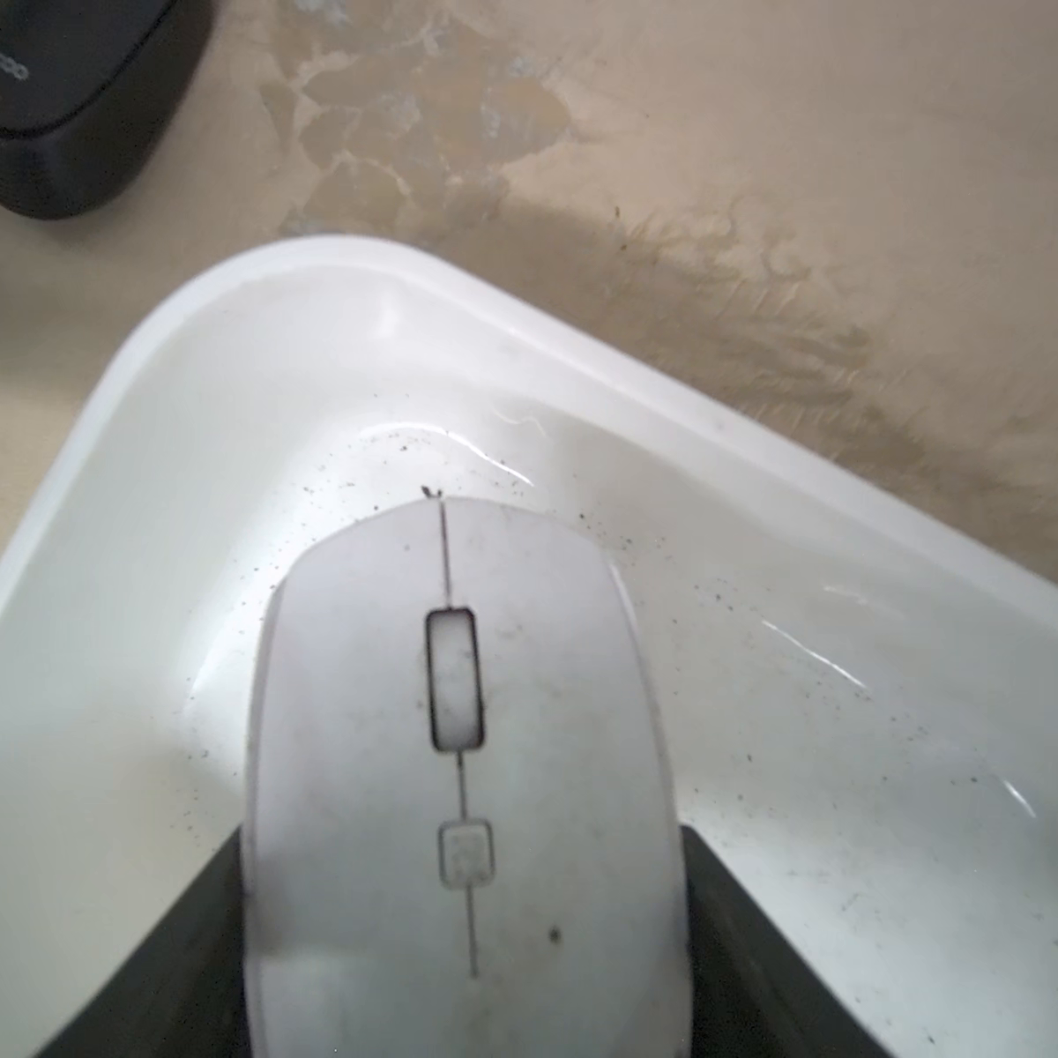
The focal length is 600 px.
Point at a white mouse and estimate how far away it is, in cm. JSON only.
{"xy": [465, 872], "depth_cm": 7.2}
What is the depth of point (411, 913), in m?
0.071
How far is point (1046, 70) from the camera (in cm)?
15.9
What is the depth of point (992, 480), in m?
0.152
